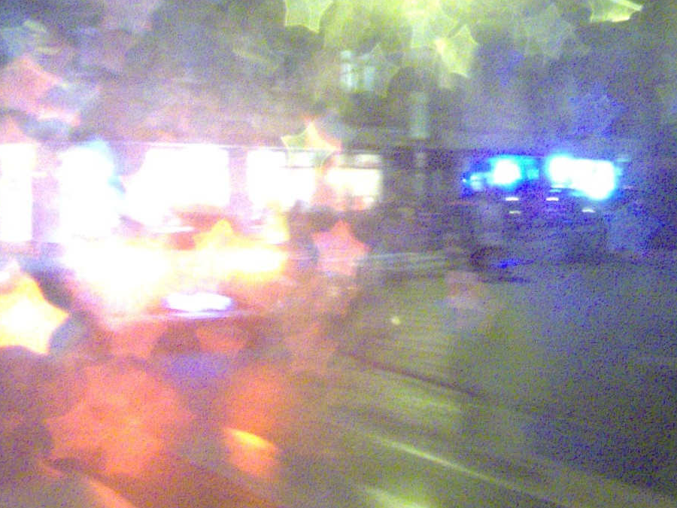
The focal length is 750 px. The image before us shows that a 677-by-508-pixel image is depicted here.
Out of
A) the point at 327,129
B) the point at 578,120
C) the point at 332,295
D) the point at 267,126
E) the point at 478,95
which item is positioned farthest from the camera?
the point at 578,120

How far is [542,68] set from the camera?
3801cm

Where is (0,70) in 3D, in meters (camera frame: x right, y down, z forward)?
(-11.89, -6.30, 26.48)

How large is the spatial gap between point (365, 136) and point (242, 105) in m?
6.02

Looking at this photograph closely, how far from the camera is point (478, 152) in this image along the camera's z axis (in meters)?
34.9

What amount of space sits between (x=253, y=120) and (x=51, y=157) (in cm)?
676

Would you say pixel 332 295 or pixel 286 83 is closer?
pixel 332 295

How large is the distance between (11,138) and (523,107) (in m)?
23.8

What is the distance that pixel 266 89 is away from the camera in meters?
27.0

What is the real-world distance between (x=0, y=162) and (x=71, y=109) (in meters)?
4.78

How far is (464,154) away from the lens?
34230 millimetres

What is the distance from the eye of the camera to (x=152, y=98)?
2399cm

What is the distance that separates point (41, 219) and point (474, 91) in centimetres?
2031

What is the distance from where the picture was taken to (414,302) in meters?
10.8

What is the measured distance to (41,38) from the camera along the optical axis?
76.7 feet

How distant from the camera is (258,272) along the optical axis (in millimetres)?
7223

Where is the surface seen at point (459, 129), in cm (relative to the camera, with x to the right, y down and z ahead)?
(564, -560, 3410)

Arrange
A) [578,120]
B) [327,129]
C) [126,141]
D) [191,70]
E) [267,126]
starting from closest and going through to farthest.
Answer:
[126,141]
[191,70]
[267,126]
[327,129]
[578,120]

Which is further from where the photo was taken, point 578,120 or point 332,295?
point 578,120

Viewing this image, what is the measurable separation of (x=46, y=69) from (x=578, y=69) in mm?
28485

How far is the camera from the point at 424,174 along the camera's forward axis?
2970cm

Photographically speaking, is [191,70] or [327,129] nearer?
[191,70]

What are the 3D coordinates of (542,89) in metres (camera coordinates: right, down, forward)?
(10.66, -8.27, 37.99)
